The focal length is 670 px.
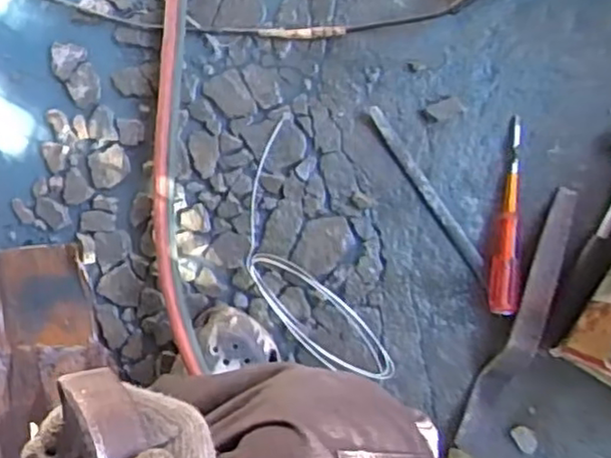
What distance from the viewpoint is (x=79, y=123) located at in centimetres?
70.4

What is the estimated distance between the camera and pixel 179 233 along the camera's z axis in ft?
2.35

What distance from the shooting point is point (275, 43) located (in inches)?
28.32

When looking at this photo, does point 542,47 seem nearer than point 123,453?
No

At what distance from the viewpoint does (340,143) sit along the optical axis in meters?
0.73

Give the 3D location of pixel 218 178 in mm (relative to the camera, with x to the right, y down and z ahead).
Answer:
(-98, -55, 720)

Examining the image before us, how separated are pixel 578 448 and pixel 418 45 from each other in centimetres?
46.0

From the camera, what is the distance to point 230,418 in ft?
1.10

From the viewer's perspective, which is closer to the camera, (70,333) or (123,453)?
(123,453)

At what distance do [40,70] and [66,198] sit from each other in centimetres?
14.7

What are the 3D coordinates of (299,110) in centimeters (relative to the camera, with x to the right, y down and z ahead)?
(-1.1, -12.7, 72.4)

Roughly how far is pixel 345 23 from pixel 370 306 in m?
0.30

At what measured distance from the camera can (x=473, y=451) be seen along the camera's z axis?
0.77 m

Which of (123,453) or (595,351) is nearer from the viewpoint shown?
(123,453)

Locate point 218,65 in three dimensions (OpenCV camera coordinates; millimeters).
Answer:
(-98, -177, 717)

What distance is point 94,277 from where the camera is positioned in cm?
71.3

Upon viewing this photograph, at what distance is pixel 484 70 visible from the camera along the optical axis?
74.6 centimetres

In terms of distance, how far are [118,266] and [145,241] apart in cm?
4.0

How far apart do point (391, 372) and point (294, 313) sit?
0.384 ft

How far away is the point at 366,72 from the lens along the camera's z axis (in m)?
0.73

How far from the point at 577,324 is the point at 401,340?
6.61 inches
